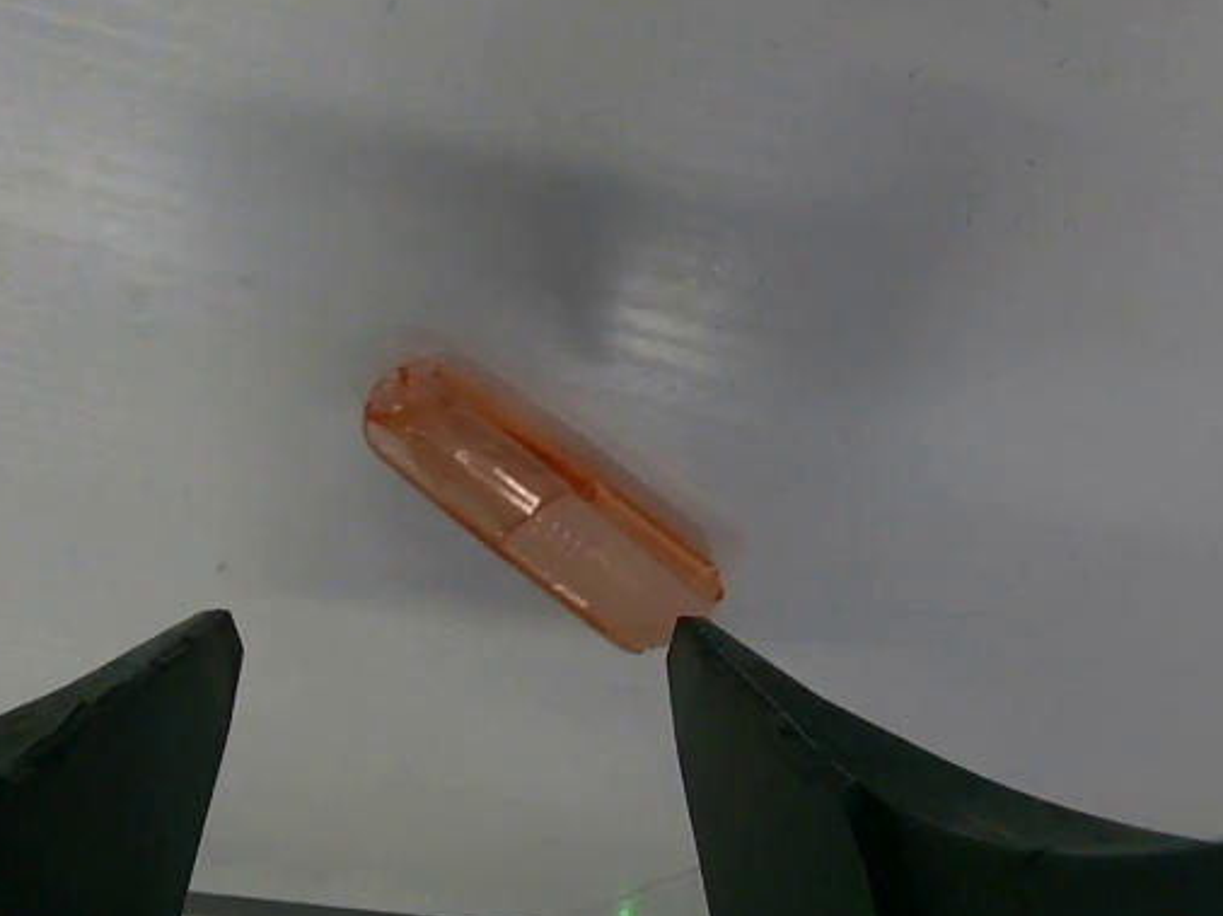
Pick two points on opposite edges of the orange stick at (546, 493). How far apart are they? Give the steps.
True size ≈ 2.8 cm
Edges: (499, 554), (588, 440)
Size in pixels = √((588 − 499)² + (554 − 440)²) = 145 px
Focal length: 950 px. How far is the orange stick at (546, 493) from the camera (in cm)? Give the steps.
Depth = focal length × true size ÷ size in pixels = 950 × 2.8 ÷ 145 = 18.3 cm
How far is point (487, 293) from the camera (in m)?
0.161
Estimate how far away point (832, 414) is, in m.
0.179
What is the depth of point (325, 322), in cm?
16.3
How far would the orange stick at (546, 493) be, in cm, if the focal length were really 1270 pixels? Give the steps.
Depth = focal length × true size ÷ size in pixels = 1270 × 2.8 ÷ 145 = 24.5 cm
